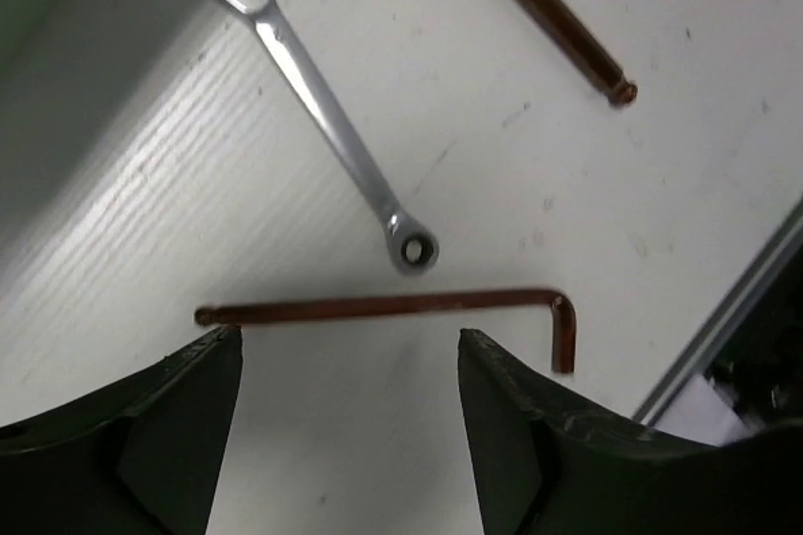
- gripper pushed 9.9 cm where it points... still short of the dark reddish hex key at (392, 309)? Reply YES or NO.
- NO
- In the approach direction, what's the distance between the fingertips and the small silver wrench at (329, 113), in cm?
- 9.3 cm from the fingertips.
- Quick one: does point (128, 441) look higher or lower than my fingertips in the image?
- Point (128, 441) is lower in the image.
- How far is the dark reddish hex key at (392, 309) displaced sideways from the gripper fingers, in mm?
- Just about 15 mm to the right.
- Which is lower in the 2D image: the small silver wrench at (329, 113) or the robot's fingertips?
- In the 2D image, the robot's fingertips appear lower than the small silver wrench at (329, 113).
